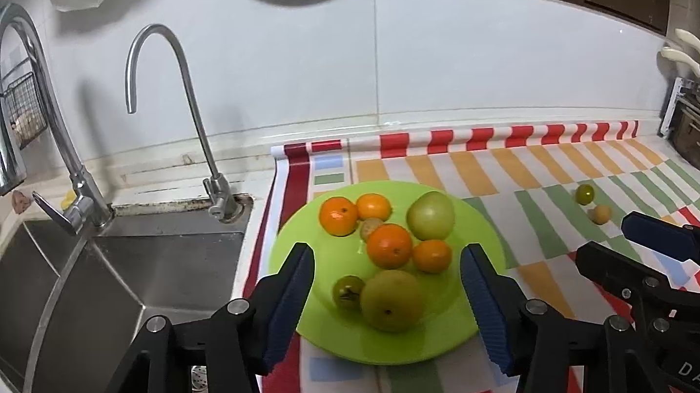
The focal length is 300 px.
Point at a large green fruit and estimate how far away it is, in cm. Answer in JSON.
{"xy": [432, 214], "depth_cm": 27.9}
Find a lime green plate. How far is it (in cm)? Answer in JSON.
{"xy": [342, 332], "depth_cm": 20.6}
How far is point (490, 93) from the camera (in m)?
0.43
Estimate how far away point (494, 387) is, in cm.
17.3
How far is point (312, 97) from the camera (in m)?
0.40
